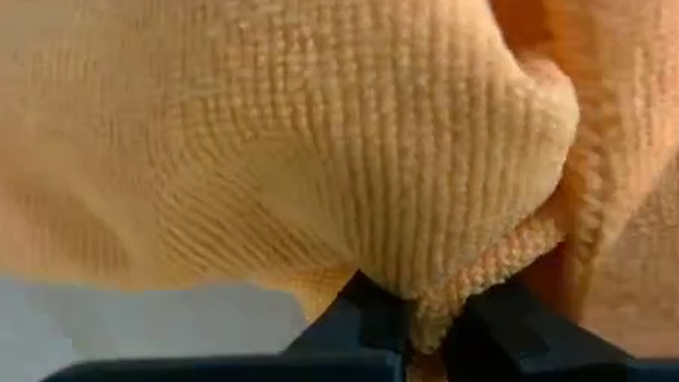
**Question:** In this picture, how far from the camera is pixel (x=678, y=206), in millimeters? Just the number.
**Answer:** 90

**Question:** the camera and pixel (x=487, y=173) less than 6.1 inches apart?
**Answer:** Yep

